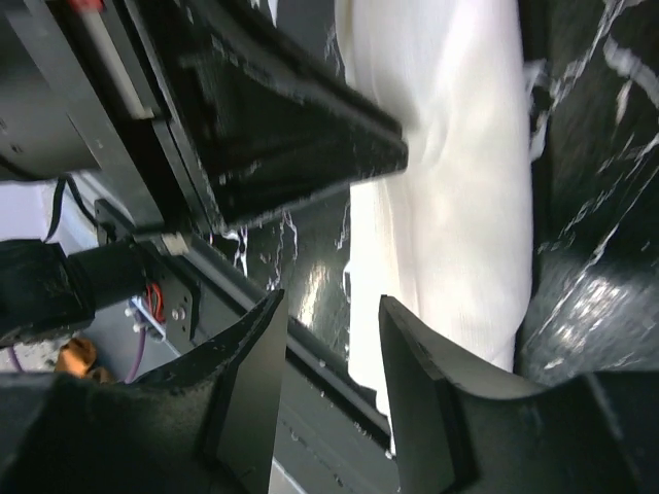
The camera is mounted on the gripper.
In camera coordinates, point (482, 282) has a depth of 0.183 m.
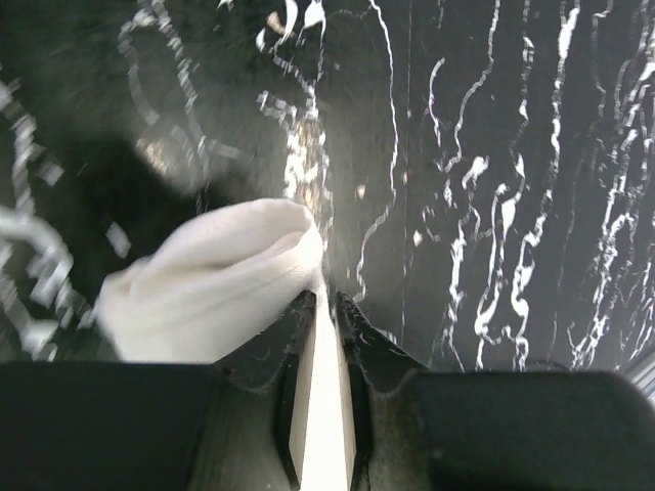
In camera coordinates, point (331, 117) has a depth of 0.165 m.
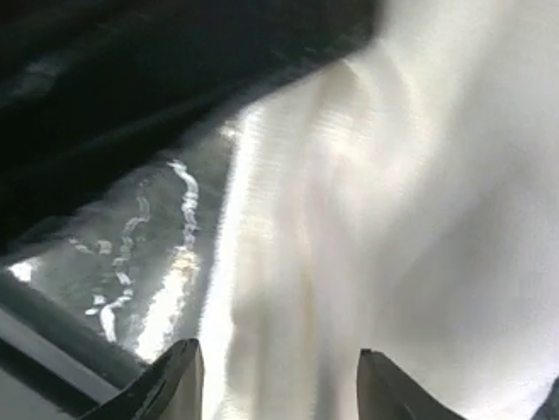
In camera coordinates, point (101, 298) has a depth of 0.199 m.
